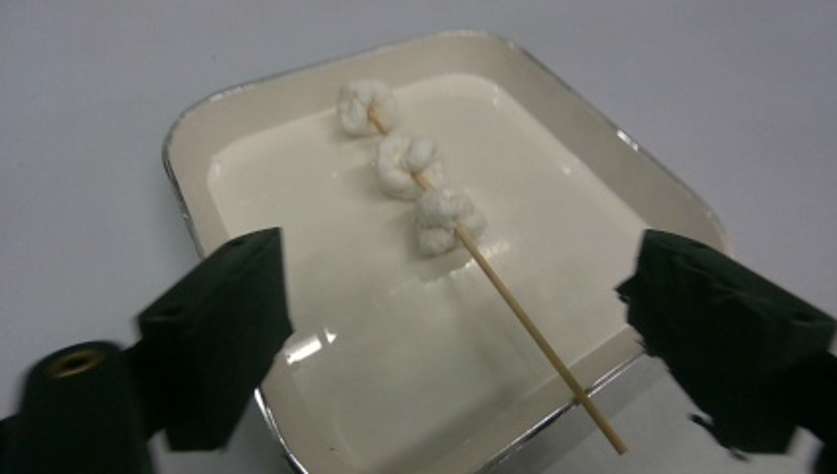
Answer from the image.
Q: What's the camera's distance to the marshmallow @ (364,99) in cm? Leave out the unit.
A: 17.4
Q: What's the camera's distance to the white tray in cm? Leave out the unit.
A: 12.1
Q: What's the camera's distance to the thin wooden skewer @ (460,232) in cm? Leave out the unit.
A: 14.1
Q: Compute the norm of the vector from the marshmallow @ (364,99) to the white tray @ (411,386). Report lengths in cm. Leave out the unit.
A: 11.3
